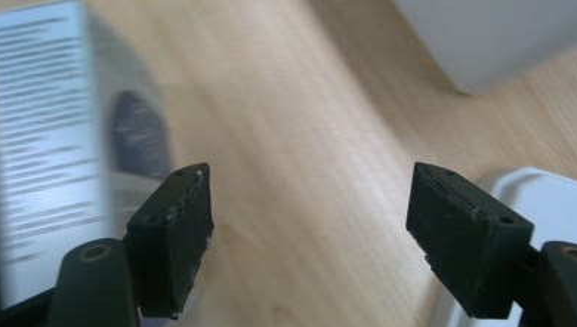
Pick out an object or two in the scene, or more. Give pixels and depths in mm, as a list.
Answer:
- box [39,144]: 105 mm

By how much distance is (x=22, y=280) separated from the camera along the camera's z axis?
92mm

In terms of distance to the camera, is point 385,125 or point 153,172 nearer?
point 153,172

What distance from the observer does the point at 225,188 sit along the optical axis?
197mm

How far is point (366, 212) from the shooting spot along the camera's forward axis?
197 millimetres

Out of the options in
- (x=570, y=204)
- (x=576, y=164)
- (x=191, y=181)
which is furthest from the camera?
(x=576, y=164)

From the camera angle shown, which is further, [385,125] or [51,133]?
[385,125]

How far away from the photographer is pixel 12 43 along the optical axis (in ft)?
0.360

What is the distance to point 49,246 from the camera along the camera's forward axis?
100 millimetres

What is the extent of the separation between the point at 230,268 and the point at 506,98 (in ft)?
0.669

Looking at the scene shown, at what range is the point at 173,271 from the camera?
7.0 centimetres

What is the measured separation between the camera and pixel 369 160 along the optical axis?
0.201 m

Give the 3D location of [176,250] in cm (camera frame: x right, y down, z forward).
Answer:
(-2.6, 2.0, 7.3)

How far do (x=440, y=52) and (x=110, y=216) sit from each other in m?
0.197

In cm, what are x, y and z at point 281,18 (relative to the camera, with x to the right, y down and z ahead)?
(-0.5, -9.6, 21.2)

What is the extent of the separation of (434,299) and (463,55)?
5.62 inches

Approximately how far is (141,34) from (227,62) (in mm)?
62

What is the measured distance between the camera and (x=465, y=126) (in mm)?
204
